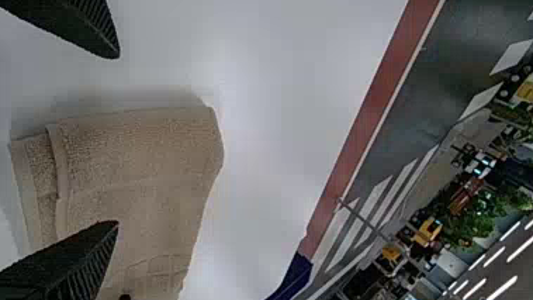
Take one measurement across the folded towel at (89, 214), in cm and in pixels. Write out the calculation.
Physical size ≈ 17.2 cm
Endpoints: (23, 220), (204, 205)
Apparent size = √((204 − 23)² + (220 − 205)²) = 182 px
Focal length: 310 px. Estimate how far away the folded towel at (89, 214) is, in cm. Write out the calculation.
Depth = focal length × physical size ÷ apparent size = 310 × 17.2 ÷ 182 = 29.3 cm
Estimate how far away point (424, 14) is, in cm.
239.3
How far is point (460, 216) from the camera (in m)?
8.415
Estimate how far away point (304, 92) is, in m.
0.409
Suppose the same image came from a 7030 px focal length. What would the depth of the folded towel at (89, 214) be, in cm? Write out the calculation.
Depth = focal length × physical size ÷ apparent size = 7030 × 17.2 ÷ 182 = 664.4 cm
